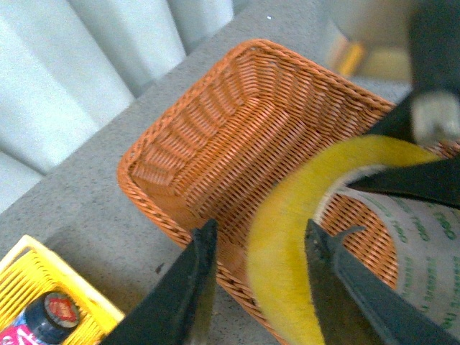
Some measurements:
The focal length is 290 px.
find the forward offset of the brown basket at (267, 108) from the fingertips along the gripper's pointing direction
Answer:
11.2 inches
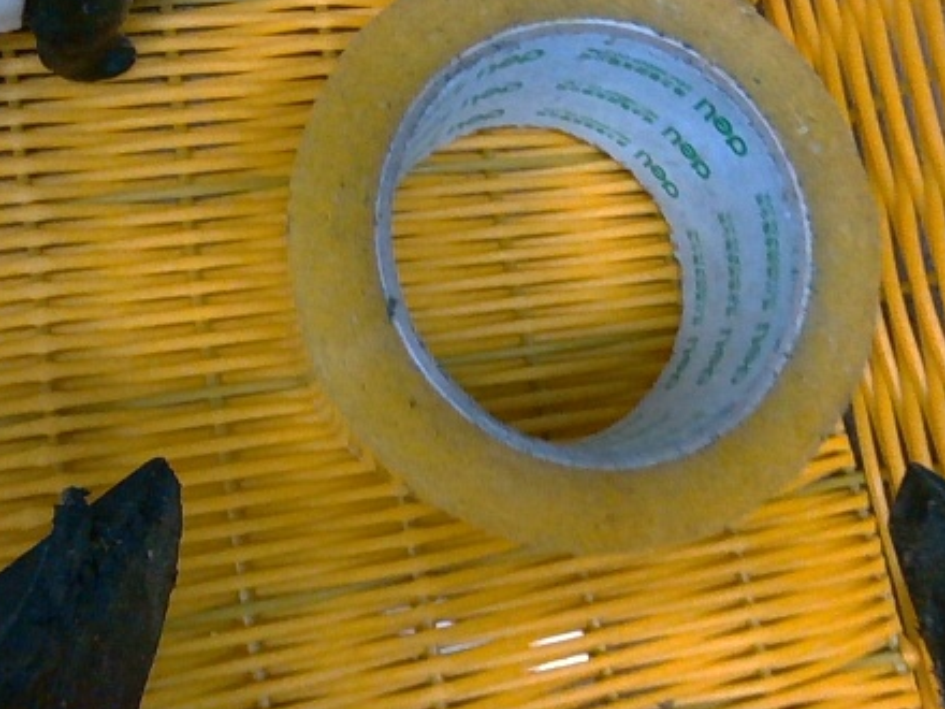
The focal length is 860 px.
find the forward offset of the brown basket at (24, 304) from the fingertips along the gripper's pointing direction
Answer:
3.0 inches
